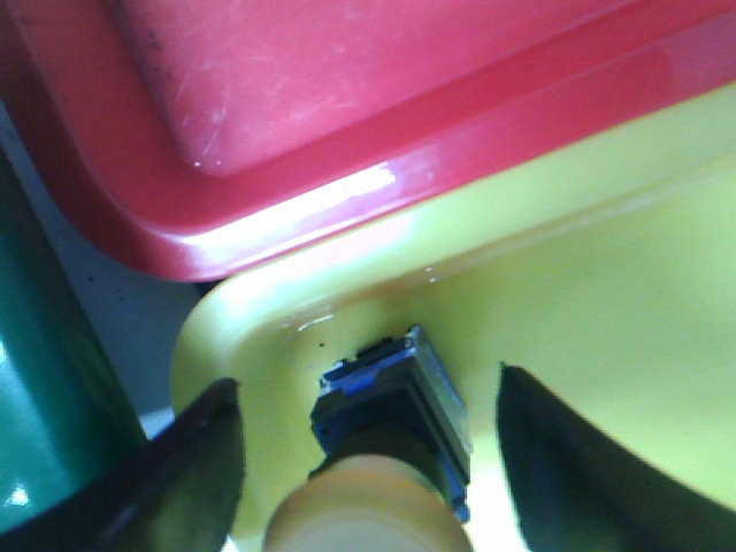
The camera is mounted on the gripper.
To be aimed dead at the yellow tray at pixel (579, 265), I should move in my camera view up.
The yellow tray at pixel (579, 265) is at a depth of 14.8 centimetres.
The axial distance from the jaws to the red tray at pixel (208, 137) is 5.6 centimetres.
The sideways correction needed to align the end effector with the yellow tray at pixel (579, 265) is 5.4 centimetres to the right.
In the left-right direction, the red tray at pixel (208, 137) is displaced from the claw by 4.3 centimetres to the left.
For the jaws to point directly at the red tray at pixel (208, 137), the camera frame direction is up.
